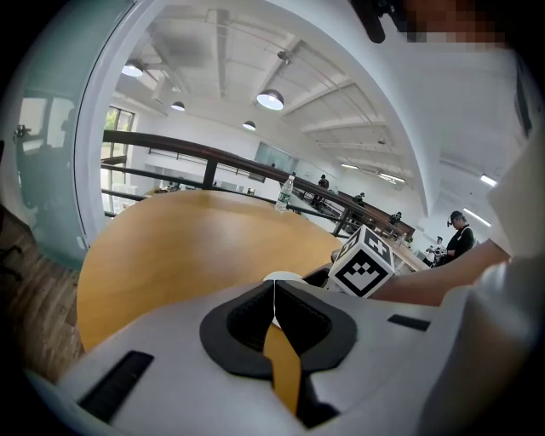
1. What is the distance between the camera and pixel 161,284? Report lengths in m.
0.17
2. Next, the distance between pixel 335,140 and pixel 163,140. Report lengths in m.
6.98
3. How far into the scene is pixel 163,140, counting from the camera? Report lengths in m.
0.54
